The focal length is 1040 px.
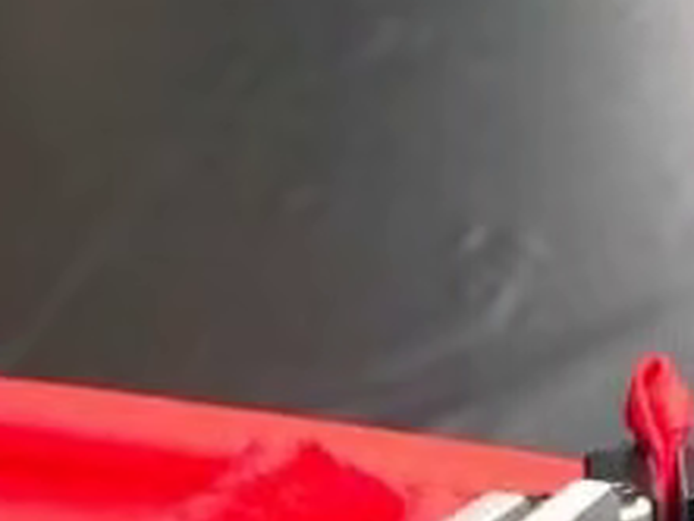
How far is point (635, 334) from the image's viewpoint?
26.0 cm

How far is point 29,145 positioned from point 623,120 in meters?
0.205

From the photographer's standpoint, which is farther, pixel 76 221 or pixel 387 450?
pixel 76 221

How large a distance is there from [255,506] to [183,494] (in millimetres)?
23

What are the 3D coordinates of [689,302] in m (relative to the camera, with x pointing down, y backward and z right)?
(0.012, -0.266, 0.091)

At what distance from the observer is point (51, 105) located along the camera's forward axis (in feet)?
1.376

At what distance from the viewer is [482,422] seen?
244mm

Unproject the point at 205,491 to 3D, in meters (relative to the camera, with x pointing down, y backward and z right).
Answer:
(0.048, -0.232, -0.028)

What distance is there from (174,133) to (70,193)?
0.044 m

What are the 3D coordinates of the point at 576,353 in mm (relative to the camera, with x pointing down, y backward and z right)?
(24, -258, 58)

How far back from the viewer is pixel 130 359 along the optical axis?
0.285 metres

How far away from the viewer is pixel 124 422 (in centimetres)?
24.1

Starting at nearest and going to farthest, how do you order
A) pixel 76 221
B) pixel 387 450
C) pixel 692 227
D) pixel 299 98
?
1. pixel 387 450
2. pixel 692 227
3. pixel 76 221
4. pixel 299 98

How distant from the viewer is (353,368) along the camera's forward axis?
268 mm

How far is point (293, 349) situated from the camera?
10.92 inches

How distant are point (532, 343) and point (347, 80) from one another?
0.175 metres

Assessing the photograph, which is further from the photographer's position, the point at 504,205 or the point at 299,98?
the point at 299,98

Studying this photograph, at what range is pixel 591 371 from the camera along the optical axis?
251 mm

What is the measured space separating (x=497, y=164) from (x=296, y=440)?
0.130m

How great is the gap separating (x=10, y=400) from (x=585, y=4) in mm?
295

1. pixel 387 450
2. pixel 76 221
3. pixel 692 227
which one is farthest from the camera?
pixel 76 221

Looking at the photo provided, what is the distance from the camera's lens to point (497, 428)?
24.2 centimetres
